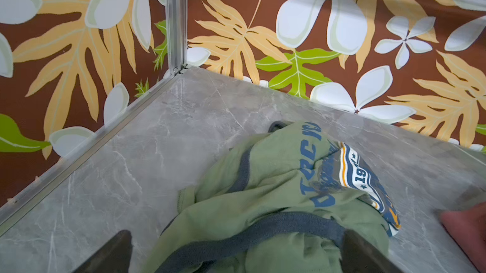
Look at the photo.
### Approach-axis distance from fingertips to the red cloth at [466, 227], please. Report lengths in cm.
Roughly 12.5 centimeters.

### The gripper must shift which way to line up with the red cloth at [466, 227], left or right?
Right, no doubt.

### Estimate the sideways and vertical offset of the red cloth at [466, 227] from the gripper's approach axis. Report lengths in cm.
Move the gripper 30.4 centimeters to the right and 14.9 centimeters down.

